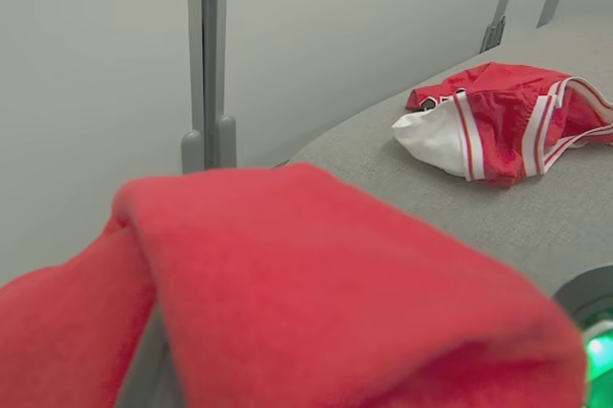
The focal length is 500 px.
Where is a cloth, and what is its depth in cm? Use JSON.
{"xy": [501, 119], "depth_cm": 46.6}
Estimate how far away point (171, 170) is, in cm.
81.8
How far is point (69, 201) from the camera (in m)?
0.70
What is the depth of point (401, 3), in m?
1.09
